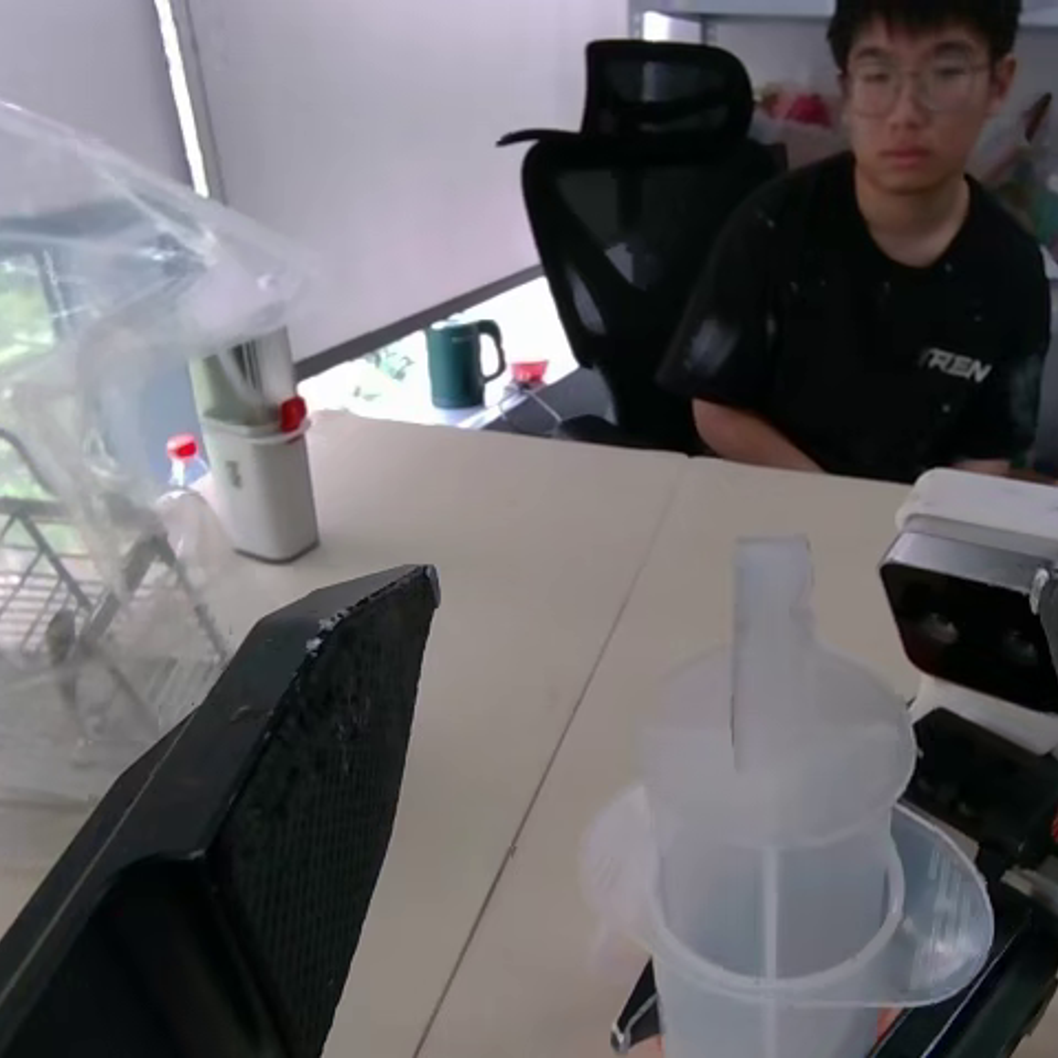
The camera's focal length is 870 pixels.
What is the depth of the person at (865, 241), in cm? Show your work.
True size ≈ 38.9 cm
Opposite edges: (717, 241), (1037, 241)
Apparent size = 1037 - 717 = 320 px
Depth = focal length × true size / apparent size = 870 × 38.9 / 320 = 105.8 cm
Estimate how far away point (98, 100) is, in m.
0.880
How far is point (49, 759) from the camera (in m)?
0.330
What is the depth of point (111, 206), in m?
0.320
